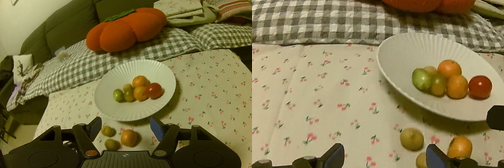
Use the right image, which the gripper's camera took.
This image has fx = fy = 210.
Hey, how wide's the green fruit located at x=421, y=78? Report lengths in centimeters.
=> approximately 2.7 centimetres
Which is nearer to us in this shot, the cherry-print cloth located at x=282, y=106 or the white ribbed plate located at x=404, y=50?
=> the cherry-print cloth
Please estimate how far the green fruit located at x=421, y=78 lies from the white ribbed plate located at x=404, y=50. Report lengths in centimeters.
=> approximately 7.9 centimetres
